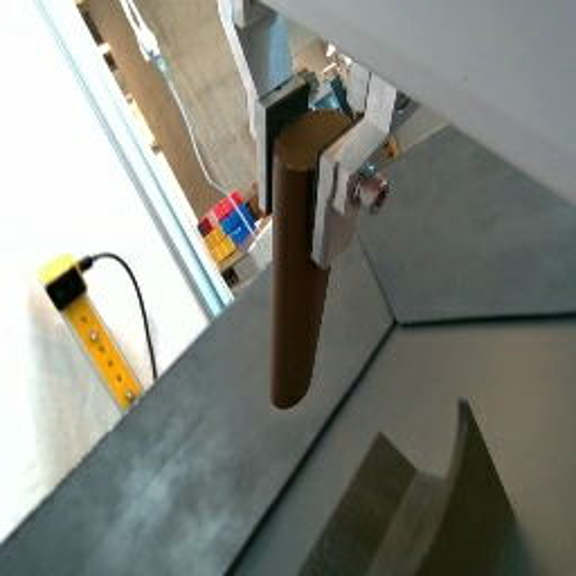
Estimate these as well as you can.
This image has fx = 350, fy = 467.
Query: Which is closer to the camera if you compare pixel column 50, row 57 and pixel column 329, row 428? Tell me briefly.
Result: Pretty sure it's pixel column 329, row 428.
Query: How far is it from pixel column 50, row 57 over to pixel column 289, row 437? Report lengths in cm. A rough figure will do. Tell me briefly.
Result: It comes to 55 cm.
Query: Can you tell how far pixel column 64, row 239 is from the camera? Report lengths in cm. A rough figure will do. Tell me briefly.
Result: Looks like 52 cm.
Query: Work out which of pixel column 199, row 95 and pixel column 289, row 437 is closer to the camera. Tell me briefly.
Result: Pixel column 289, row 437, it seems.
Query: Is pixel column 570, row 304 or pixel column 196, row 471 the nearer one? Tell me briefly.
Result: Pixel column 570, row 304 is closest.
Query: How long would a straight line from pixel column 196, row 471 to pixel column 64, row 239 be? Report lengths in cm. A rough figure will do. Tell me briefly.
Result: About 33 cm apart.
